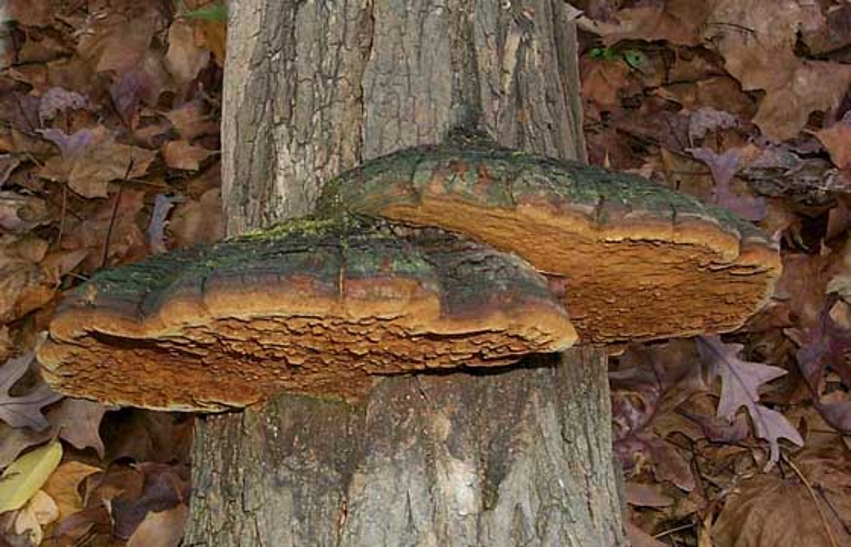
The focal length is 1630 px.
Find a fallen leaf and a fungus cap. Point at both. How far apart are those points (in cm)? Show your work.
Fallen leaf: at (746, 391), depth ≈ 130.2 cm
Fungus cap: at (298, 315), depth ≈ 77.3 cm
Offset in the image plane ≈ 32.6 cm
Depth offset = 130.2 − 77.3 = 52.9 cm
Distance = √(offset in the image plane² + depth offset²) = √(32.6² + 52.9²) = 62.1 cm
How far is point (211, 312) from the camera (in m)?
0.77
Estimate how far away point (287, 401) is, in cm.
90.7
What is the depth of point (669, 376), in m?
1.35
